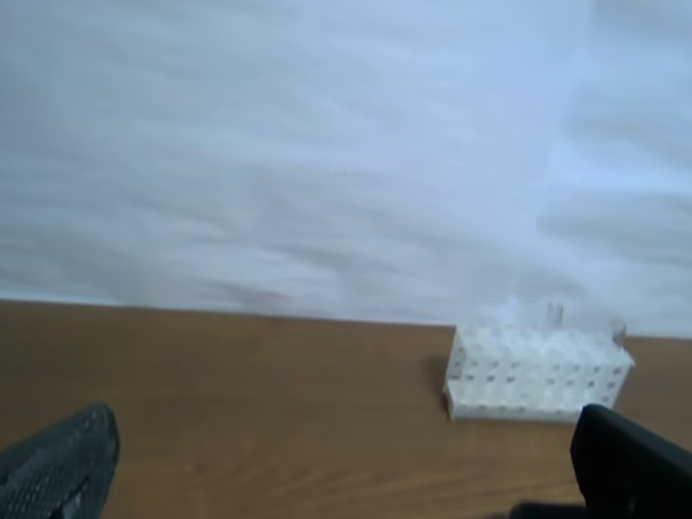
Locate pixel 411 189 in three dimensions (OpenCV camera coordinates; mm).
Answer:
(83, -89, 593)

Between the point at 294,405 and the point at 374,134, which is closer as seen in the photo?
the point at 294,405

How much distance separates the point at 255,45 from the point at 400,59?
162 millimetres

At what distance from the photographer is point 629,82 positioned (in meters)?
0.545

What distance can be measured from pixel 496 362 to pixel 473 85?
12.37 inches

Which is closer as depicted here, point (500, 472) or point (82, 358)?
point (500, 472)

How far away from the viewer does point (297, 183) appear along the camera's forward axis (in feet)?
1.922

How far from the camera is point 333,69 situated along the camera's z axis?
0.529 m

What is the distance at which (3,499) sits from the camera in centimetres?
6.6

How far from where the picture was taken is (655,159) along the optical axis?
23.06 inches

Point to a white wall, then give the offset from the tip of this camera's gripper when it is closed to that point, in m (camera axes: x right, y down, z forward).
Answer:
(253, 144), offset (-0.111, -0.174, 0.466)

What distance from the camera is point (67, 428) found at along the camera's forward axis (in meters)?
0.081

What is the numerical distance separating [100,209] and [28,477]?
1.948 ft

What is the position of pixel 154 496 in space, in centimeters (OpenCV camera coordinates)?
(-16.5, 20.5, 39.8)

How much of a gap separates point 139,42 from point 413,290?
1.490ft

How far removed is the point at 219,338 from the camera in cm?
61.0

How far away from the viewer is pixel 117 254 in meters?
0.622
